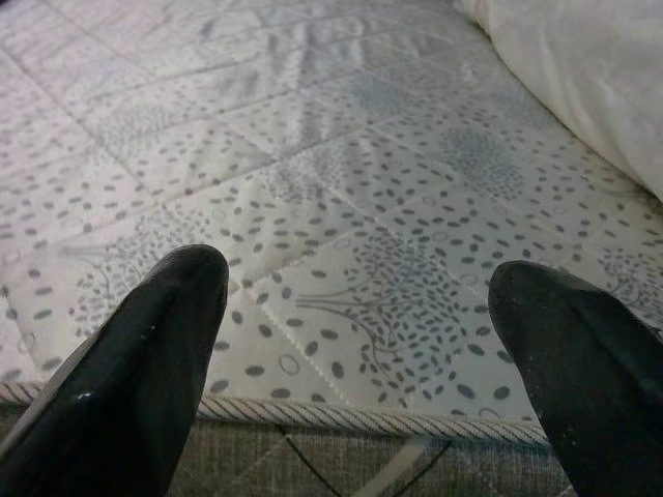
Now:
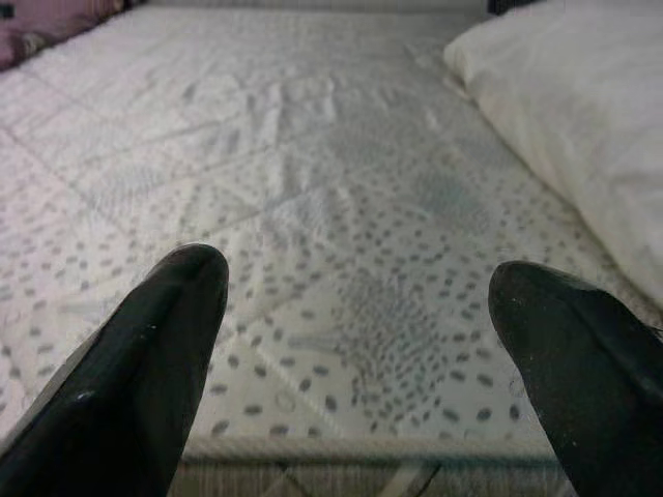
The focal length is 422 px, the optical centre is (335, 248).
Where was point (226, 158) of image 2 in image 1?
[242, 101]
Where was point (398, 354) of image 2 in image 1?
[413, 322]
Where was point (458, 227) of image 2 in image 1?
[488, 189]
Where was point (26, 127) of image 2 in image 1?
[35, 57]
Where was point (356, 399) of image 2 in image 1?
[365, 366]
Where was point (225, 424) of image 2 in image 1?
[224, 383]
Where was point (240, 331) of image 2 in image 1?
[246, 287]
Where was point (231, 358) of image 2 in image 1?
[235, 314]
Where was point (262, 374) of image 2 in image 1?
[267, 334]
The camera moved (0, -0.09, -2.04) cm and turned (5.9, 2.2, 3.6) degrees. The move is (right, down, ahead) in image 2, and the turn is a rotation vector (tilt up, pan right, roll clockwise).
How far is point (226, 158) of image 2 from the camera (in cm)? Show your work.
Match in image 1: (242, 101)
Lens distortion: small
With the camera's turn undone = (242, 101) rotated by (-5.9, -2.2, -3.6) degrees = (220, 153)
Parallax in x = 220 − 226 = -6 px, too small to triangulate
Depth ≈ 43.4 cm
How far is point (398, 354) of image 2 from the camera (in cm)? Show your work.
Match in image 1: (413, 322)
Lens distortion: small
With the camera's turn undone = (413, 322) rotated by (-5.9, -2.2, -3.6) degrees = (404, 362)
Parallax in y = 362 − 354 = 8 px, too small to triangulate
Depth ≈ 23.9 cm
